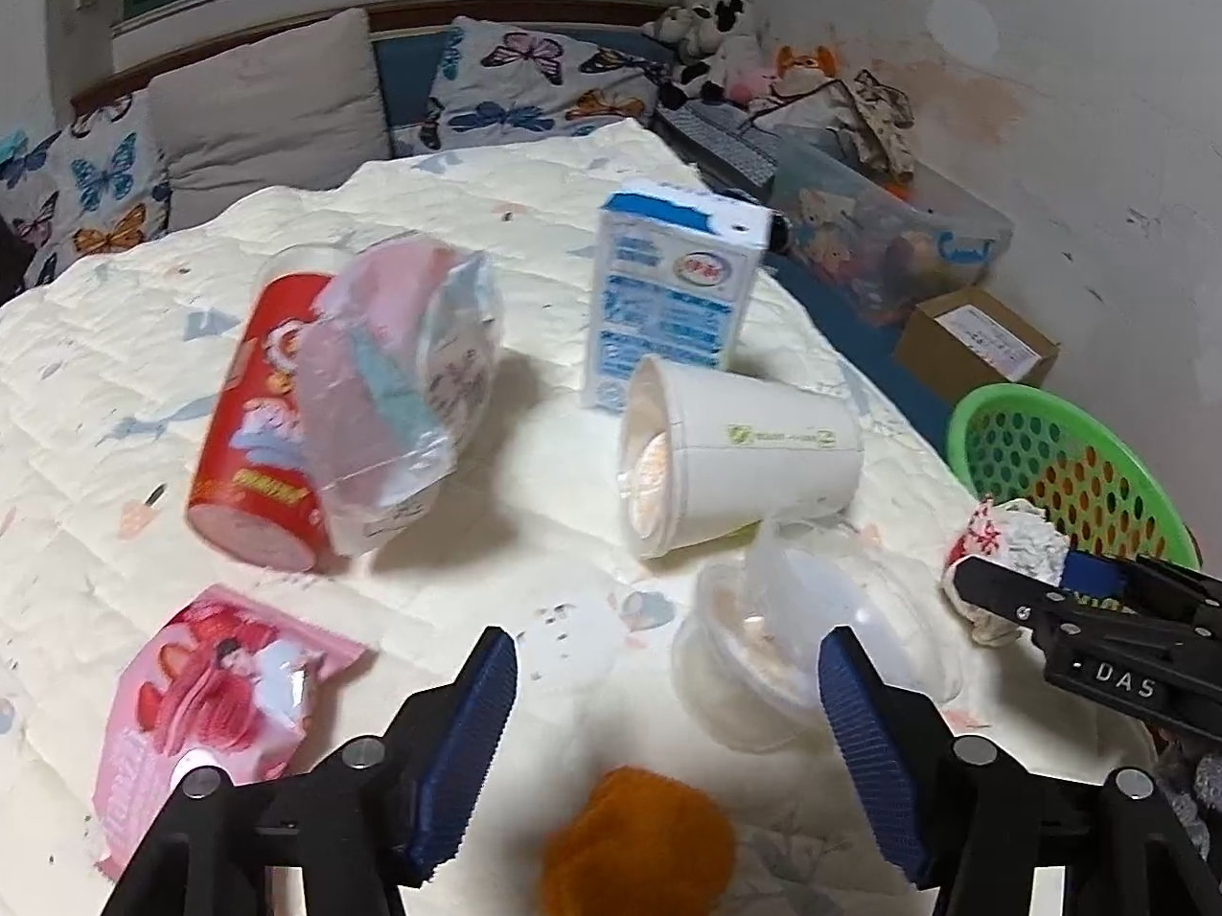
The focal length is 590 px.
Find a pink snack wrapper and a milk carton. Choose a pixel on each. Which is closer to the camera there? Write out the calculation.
Pink snack wrapper: pixel (206, 709), depth ≈ 13.3 cm
Milk carton: pixel (676, 297), depth ≈ 22.4 cm
Compare the depths: 13.3 < 22.4
Closer: pink snack wrapper
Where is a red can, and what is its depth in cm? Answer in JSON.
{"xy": [264, 422], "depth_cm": 16.8}
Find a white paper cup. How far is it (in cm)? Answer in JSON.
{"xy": [743, 460], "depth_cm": 20.4}
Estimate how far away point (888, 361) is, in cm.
90.1
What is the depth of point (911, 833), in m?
0.064
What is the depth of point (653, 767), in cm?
17.8
